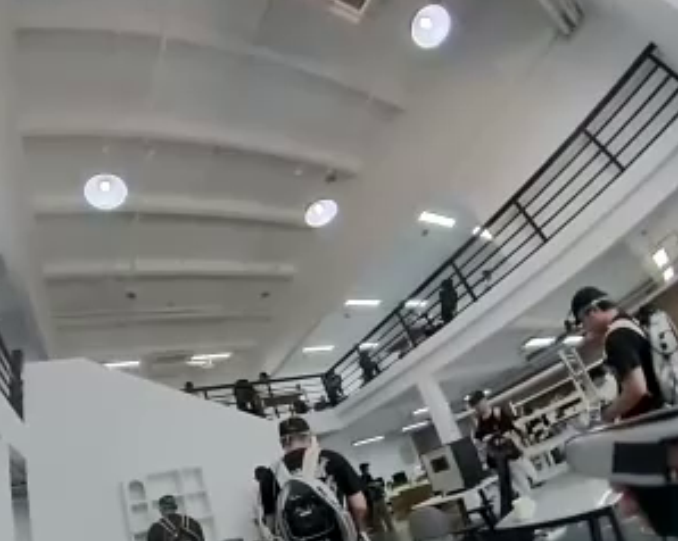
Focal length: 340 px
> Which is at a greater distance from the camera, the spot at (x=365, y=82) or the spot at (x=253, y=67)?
The spot at (x=365, y=82).
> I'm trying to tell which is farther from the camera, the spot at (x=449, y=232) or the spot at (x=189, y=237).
The spot at (x=449, y=232).
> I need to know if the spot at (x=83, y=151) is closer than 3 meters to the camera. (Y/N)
N.
